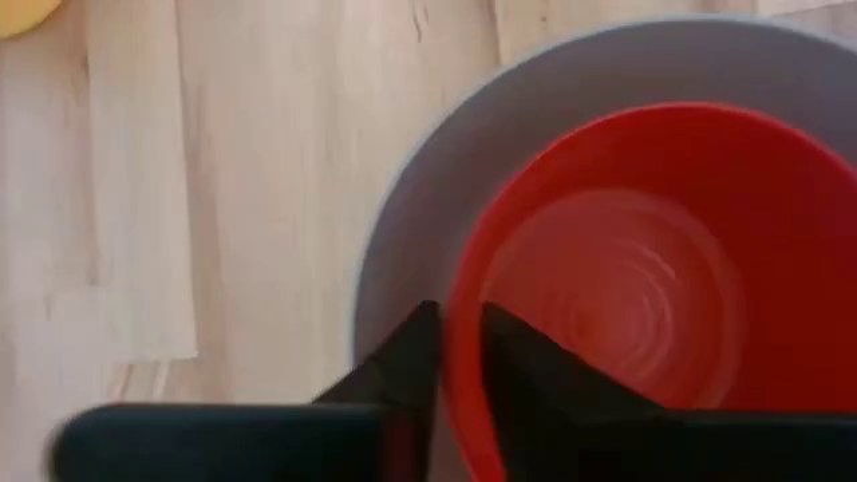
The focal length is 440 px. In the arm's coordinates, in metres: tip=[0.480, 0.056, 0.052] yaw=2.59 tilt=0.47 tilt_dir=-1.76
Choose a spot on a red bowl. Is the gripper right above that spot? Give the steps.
Red bowl: pixel (662, 245)
Spot straight below the gripper: (480, 304)
Offset right in the image ≈ 0.060 m
Offset up in the image ≈ 0.021 m
Image right, in the arm's axes = (cos(yaw), sin(yaw)) = (cos(2.59), sin(2.59)) = (-0.852, 0.524)
Image up, in the arm's axes = (-sin(yaw), cos(yaw)) = (-0.524, -0.852)
Move = offset right × image right + offset up × image up = 0.060 × (-0.852, 0.524) + 0.021 × (-0.524, -0.852) = (-0.062, 0.014) m
Target = tip + move = (0.480, 0.056) + (-0.062, 0.014) = (0.418, 0.070) m
Length of the move = √((-0.062)² + 0.014²) = 0.064 m
Lined up (within 0.02 m)? 0.064 ≥ 0.02, so no
